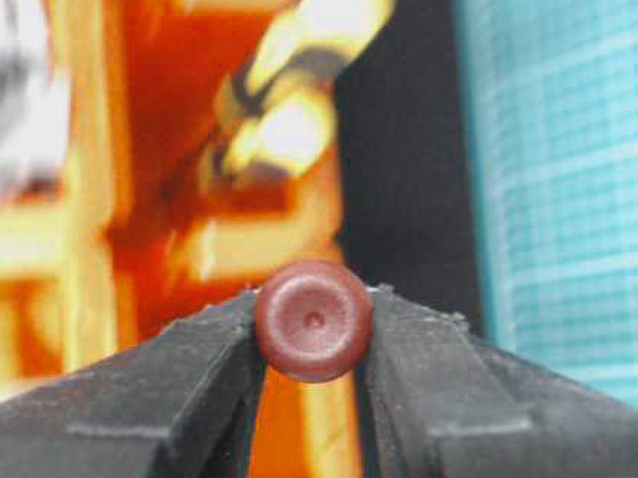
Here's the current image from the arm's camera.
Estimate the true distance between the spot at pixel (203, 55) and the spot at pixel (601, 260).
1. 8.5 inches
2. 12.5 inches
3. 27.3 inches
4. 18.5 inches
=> 1.
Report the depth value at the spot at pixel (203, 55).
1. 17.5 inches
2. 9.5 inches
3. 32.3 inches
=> 1.
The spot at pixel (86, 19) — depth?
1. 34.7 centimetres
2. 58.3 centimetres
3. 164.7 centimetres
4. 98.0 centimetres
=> 1.
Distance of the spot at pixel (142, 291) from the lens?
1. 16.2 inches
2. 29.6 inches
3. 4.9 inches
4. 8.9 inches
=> 1.
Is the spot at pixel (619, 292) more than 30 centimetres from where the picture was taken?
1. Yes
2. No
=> 1.
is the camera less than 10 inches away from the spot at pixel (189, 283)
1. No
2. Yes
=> 1.
